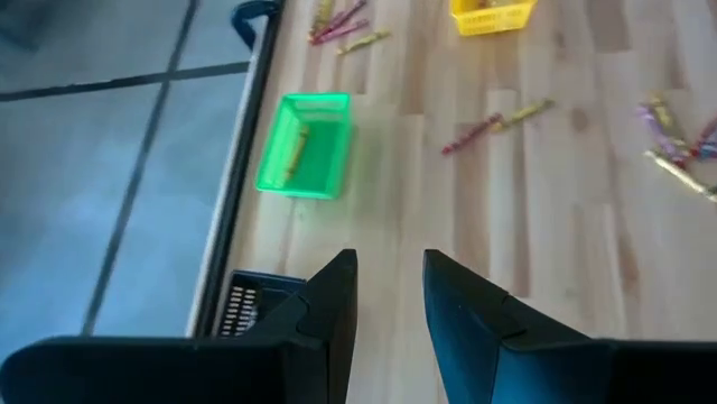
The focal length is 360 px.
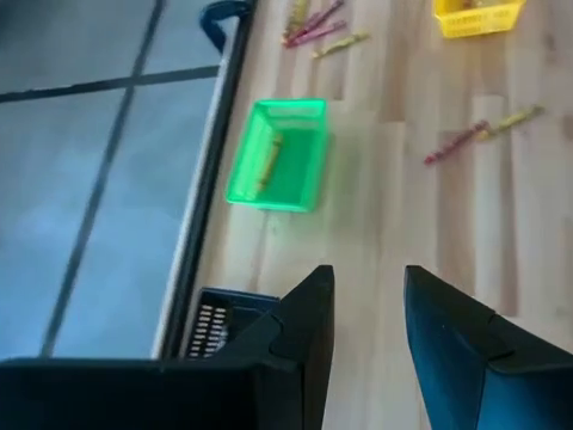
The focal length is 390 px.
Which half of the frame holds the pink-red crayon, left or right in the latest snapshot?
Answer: Right
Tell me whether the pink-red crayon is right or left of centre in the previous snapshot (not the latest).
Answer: Right
